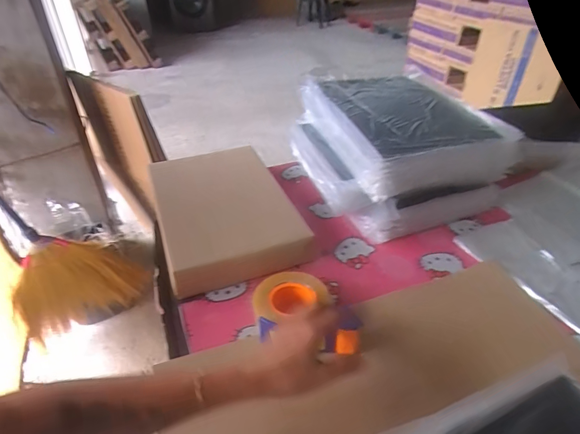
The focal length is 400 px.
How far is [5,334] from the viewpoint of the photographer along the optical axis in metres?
1.287

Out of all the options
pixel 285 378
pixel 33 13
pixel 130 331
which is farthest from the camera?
pixel 130 331

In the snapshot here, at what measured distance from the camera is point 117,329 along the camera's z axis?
1.817 metres

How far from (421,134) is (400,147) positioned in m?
0.080

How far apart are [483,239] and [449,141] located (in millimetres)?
226

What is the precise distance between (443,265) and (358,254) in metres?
0.164

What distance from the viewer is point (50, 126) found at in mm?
1482

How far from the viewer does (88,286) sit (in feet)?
5.199

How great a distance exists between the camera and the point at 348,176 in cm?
80.1

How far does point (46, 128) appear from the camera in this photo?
4.813 ft

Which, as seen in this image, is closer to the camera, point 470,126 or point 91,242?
point 470,126

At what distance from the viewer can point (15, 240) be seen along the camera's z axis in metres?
1.460

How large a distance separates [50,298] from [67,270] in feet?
0.398

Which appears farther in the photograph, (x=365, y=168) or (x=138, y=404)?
(x=365, y=168)

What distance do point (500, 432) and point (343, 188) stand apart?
47.8 centimetres

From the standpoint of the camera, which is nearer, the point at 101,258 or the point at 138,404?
the point at 138,404

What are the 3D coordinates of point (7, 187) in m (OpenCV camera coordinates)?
(-1.109, -0.114, 1.558)

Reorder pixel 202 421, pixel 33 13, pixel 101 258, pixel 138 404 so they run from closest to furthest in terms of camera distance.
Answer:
pixel 138 404 → pixel 202 421 → pixel 33 13 → pixel 101 258

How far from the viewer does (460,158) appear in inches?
29.59

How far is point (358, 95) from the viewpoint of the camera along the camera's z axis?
954mm

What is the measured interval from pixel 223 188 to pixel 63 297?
0.935 m

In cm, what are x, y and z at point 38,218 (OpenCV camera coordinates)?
(-104.0, 0.8, 164.5)

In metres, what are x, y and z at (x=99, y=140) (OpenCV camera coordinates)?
(-0.874, -0.353, 1.821)
